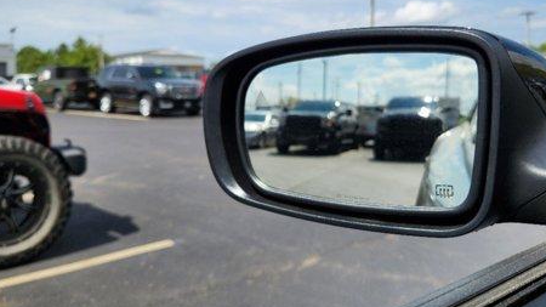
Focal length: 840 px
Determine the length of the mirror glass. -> 17.5 cm
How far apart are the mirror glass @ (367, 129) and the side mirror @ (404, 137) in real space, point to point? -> 5.4 cm
